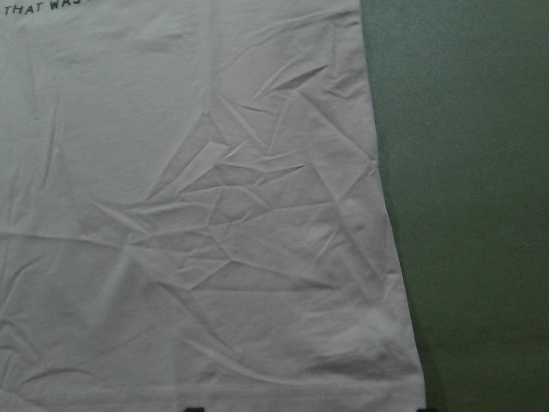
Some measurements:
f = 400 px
The actual distance between the surface at <225, 333> and the surface at <116, 347> is close to 7.2 cm.
The surface at <469, 309> is at a depth of 22.2 cm.
The z-distance from the camera to the surface at <237, 134> is 27.4 cm.
The distance from the camera to the surface at <461, 330> is 22.0 cm.
A string stretched from the surface at <469, 309> to the surface at <237, 134> would measure 18.0 cm.
The camera depth at the surface at <116, 347> is 25.2 cm.
The surface at <448, 238> sits 23.4 cm from the camera.
